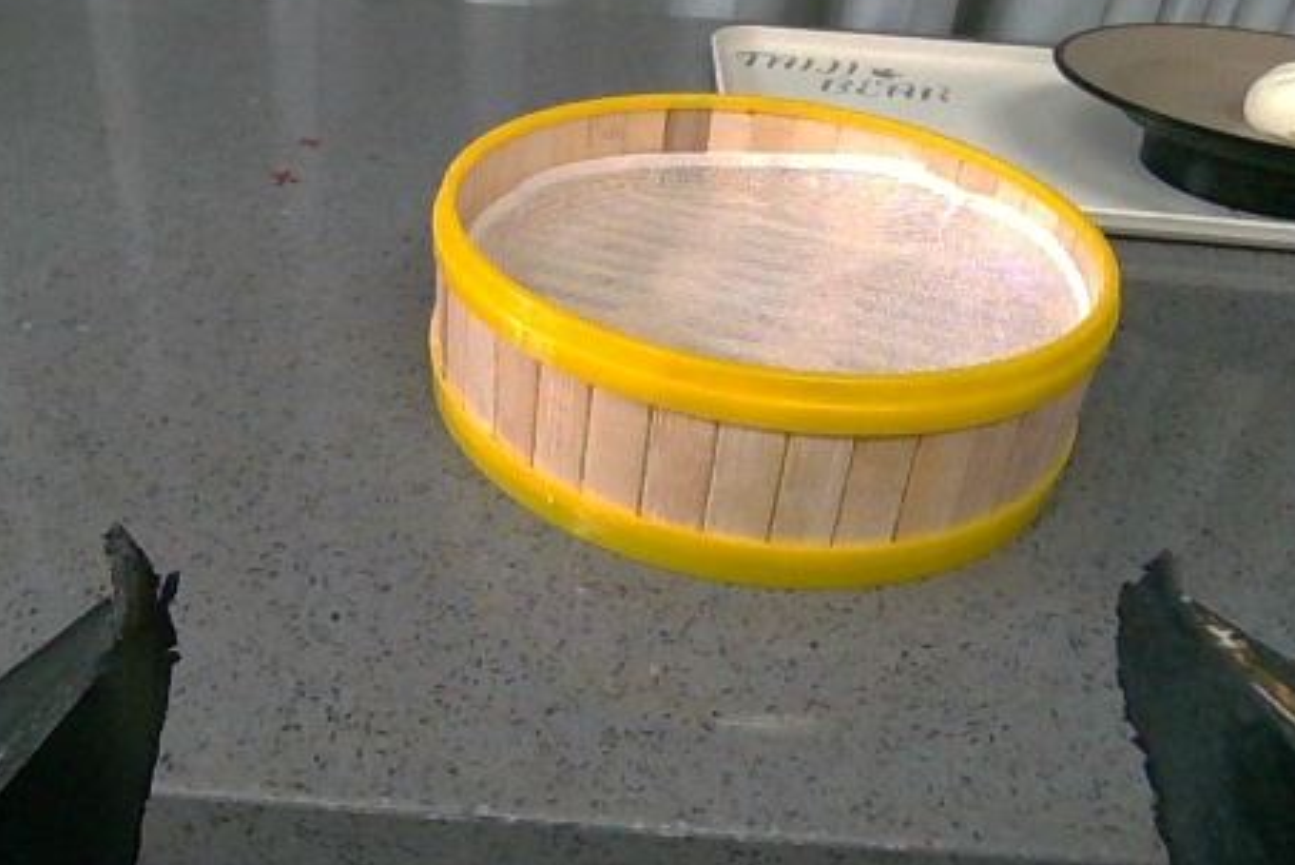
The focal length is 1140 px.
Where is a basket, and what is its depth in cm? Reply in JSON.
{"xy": [771, 466], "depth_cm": 29.4}
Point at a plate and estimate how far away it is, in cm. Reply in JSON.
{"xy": [1208, 144], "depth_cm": 52.1}
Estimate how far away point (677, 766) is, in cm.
26.2
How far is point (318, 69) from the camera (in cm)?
68.4
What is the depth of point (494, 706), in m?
0.27
